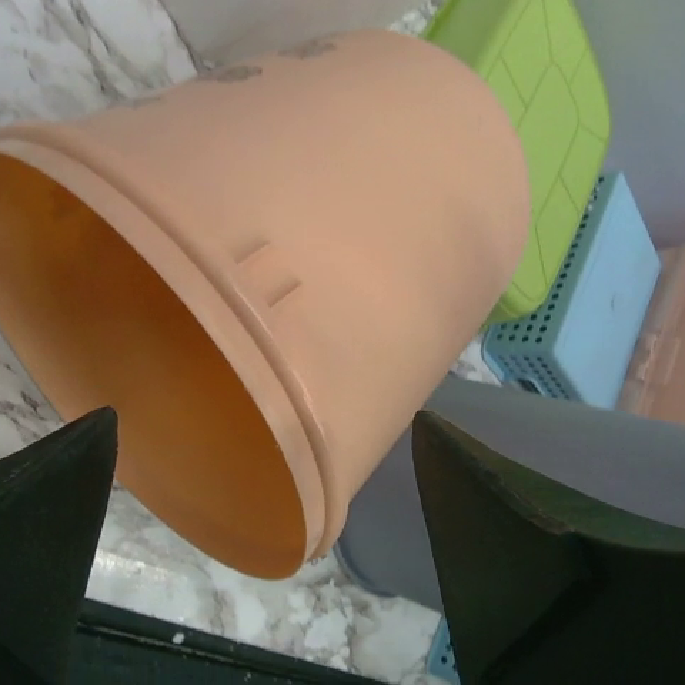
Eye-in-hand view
> Would a small pan to the right move the grey bucket at (641, 464) closer to the edge of the picture?
no
> Suppose the lens faces south horizontally: is the grey bucket at (641, 464) more to the east or west of the image centre?
west
